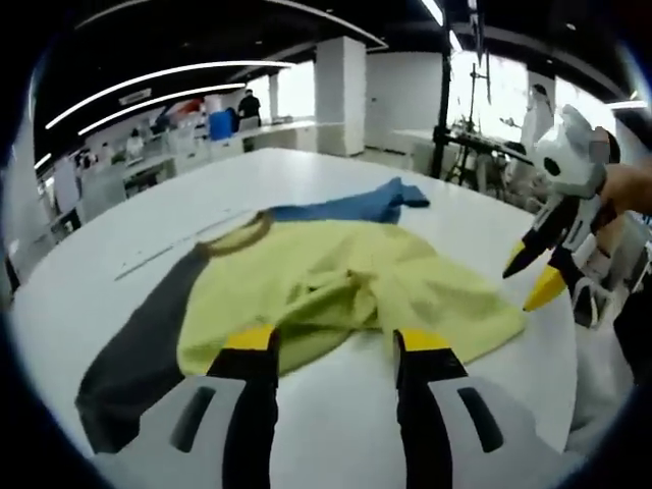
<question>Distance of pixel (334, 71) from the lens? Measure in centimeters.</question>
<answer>Roughly 329 centimeters</answer>
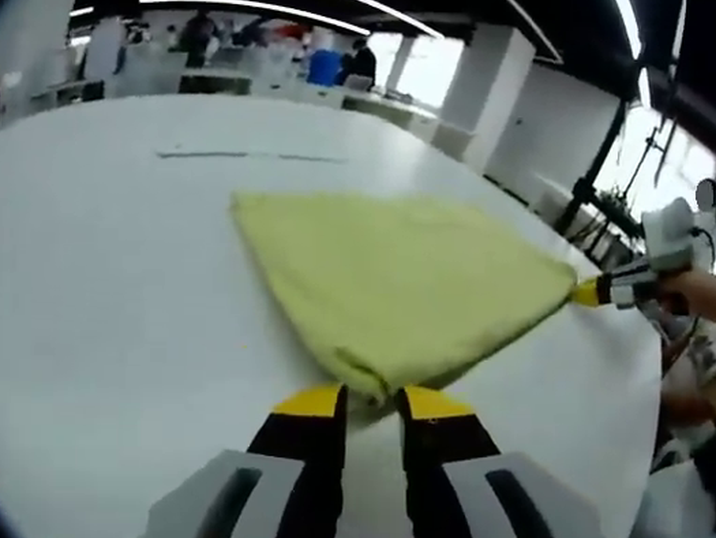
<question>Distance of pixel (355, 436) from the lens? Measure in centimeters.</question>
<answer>Roughly 12 centimeters</answer>
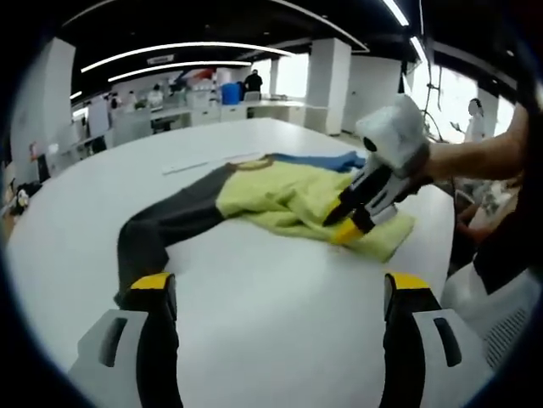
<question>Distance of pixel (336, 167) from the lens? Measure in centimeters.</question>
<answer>Roughly 47 centimeters</answer>
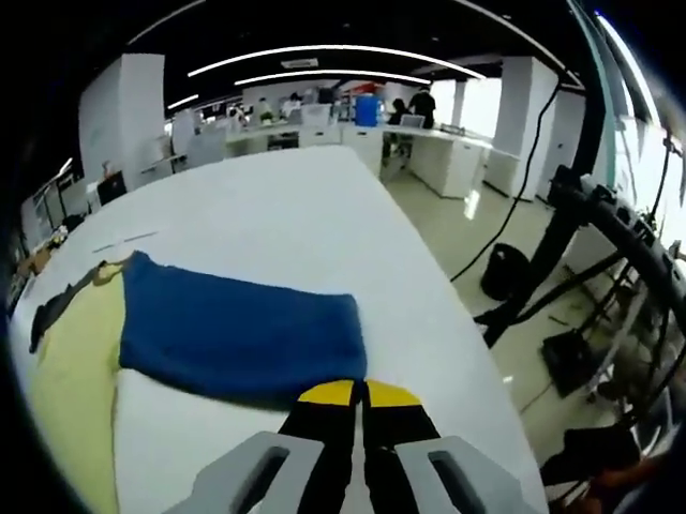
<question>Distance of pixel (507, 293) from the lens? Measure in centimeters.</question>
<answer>Roughly 123 centimeters</answer>
